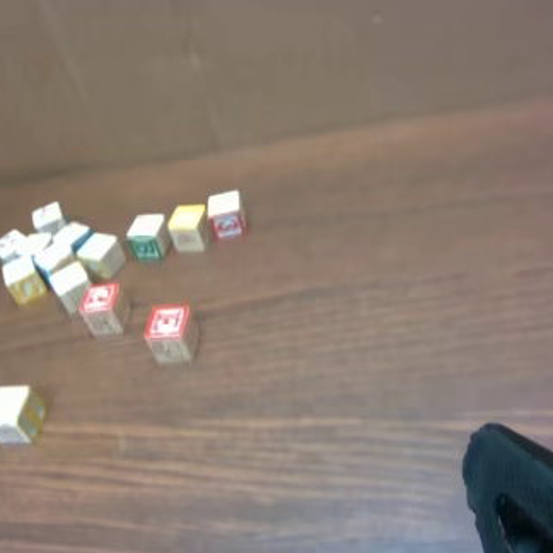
**Which of the blue-faced cube at x=147, y=234 or the stray cube at x=169, y=326 survives longer if the picture is cropped upward from its bottom?**
The blue-faced cube

**Starting from the middle of the photo, should the arm slide left or right to touch the stray cube at x=169, y=326?**
Left

**If a horizontal line swept down the image from its top edge, which would it touch first, the stray cube at x=169, y=326 or the blue-faced cube at x=147, y=234?**
The blue-faced cube

**Suppose the blue-faced cube at x=147, y=234 is slid to the right in the camera's view while the gripper stays still. Relative to the gripper, is the blue-faced cube at x=147, y=234 moving away from it or toward it?**
Toward it

